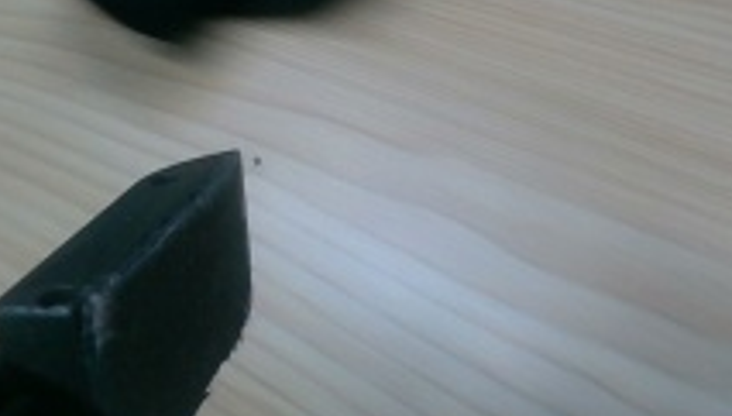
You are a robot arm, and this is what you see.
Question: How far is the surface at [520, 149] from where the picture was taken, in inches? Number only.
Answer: 7.5

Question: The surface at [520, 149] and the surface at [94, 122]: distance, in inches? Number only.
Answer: 4.8

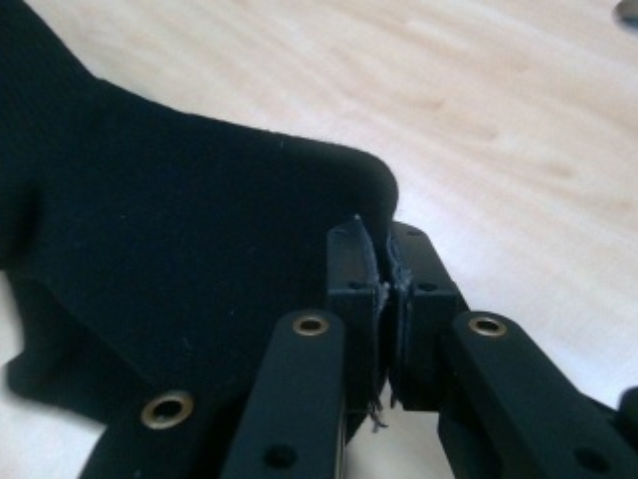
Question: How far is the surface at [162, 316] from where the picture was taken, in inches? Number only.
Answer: 6.0

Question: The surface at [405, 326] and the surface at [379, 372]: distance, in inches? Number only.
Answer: 0.5

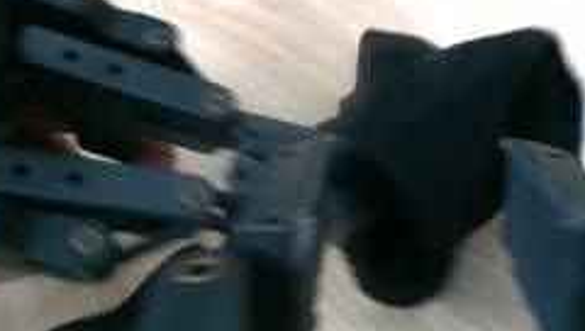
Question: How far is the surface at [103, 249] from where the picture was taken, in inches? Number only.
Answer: 4.7

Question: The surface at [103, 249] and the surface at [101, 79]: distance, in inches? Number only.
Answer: 1.7

